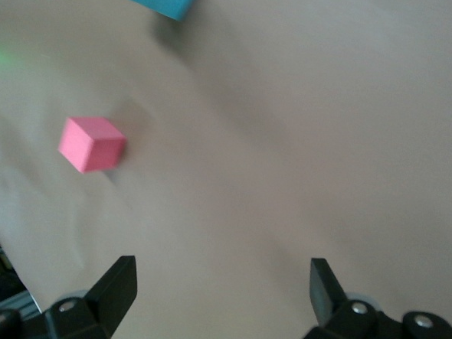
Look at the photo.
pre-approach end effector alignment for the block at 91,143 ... left 0.201 m, then up 0.049 m
